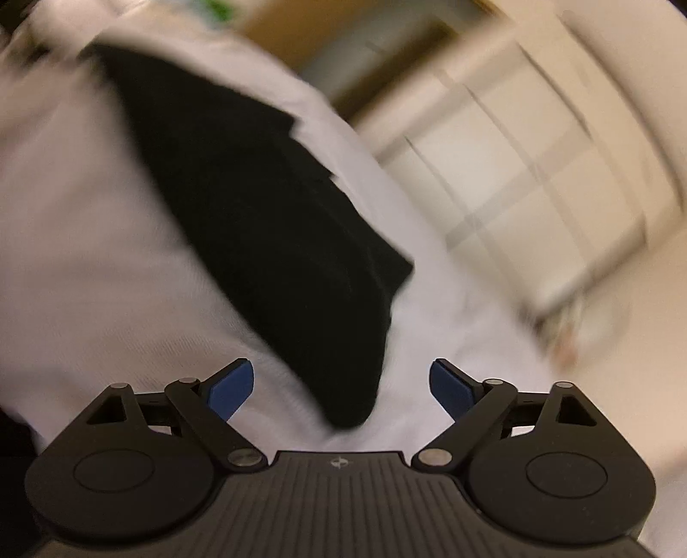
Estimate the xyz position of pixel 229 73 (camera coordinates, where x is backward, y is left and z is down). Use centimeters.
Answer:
(-45.1, 20.9, -39.9)

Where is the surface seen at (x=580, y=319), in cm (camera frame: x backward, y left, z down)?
(-189.0, -175.3, 19.6)

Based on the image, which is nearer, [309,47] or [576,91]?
[576,91]

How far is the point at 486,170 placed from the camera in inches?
86.96

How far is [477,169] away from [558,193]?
2.338ft

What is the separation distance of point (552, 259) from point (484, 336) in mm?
2114

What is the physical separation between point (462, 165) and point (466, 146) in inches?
6.44

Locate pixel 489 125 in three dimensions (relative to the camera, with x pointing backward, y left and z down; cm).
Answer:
(-208.8, -114.7, -133.2)

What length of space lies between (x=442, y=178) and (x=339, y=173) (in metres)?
1.969

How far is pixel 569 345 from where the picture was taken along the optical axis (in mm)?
1748

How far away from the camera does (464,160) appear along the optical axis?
2.242 metres

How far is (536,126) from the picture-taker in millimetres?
1958

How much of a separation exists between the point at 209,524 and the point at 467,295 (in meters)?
0.922

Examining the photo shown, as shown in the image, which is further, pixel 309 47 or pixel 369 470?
pixel 309 47

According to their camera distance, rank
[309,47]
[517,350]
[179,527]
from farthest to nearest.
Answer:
[309,47] → [517,350] → [179,527]

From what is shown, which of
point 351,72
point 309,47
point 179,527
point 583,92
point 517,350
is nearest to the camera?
point 179,527

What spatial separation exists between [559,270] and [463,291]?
1.964 meters

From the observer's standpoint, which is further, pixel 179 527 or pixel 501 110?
pixel 501 110

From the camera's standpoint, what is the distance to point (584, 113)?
1.744m

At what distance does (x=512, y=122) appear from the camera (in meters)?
2.017

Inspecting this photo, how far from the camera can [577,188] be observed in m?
1.982

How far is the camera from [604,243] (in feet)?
6.618

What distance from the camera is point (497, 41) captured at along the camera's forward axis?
178.3 cm
